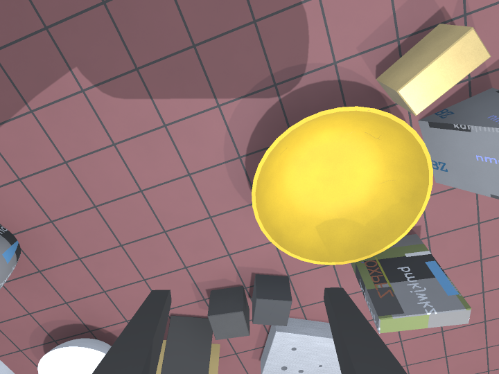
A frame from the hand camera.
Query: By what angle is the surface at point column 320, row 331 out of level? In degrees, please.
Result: 90
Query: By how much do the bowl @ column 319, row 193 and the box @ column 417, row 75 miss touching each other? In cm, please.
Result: 0.7
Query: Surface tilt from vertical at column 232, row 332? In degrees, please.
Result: 90
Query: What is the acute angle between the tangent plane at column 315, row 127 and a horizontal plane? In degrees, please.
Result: 47
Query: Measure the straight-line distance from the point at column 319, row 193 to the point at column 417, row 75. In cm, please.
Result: 12.9
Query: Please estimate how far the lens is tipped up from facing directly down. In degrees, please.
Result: 28
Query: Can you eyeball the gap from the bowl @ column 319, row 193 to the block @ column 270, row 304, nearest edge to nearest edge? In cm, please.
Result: 5.7
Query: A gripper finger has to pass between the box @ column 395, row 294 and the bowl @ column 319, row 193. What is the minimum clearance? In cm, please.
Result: 1.2
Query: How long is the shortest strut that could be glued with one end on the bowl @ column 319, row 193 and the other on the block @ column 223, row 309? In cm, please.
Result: 8.7
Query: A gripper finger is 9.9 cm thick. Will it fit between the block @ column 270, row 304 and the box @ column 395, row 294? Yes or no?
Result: No
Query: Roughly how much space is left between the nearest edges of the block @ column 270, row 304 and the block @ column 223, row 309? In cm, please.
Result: 0.6
